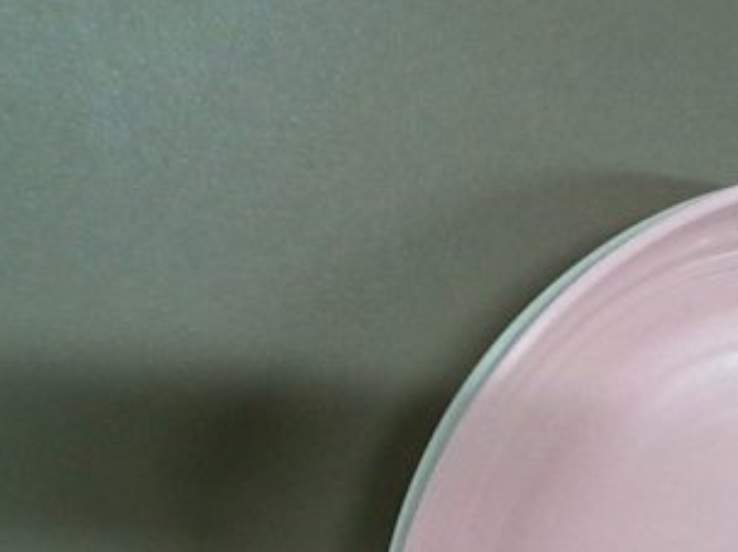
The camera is 200 mm above the tabletop.
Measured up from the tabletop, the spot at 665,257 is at 27 mm.
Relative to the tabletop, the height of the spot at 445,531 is 21 mm.
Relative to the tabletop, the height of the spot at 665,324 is 20 mm.
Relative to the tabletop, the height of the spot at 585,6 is 0 mm.
